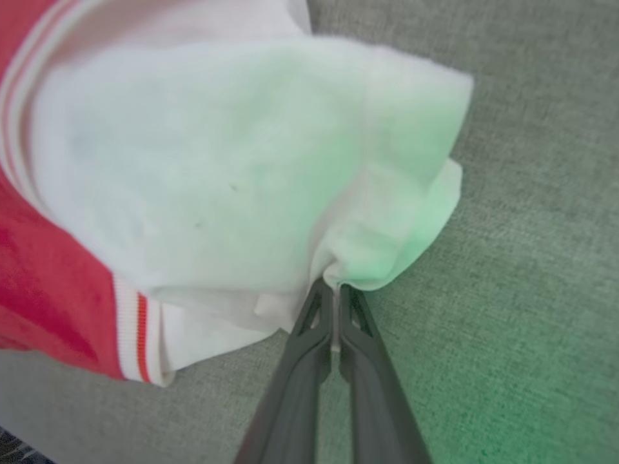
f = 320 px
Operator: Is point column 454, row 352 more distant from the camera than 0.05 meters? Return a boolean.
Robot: True
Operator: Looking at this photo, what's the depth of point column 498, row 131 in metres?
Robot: Approx. 0.083 meters
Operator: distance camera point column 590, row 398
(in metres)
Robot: Approx. 0.079 meters
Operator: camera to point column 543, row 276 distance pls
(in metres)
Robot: Approx. 0.081 meters
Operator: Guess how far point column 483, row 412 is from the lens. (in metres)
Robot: Approx. 0.086 meters
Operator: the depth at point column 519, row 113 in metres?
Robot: Approx. 0.082 meters
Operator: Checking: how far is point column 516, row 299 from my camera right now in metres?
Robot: Approx. 0.083 meters
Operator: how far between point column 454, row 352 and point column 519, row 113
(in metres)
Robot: Approx. 0.068 meters
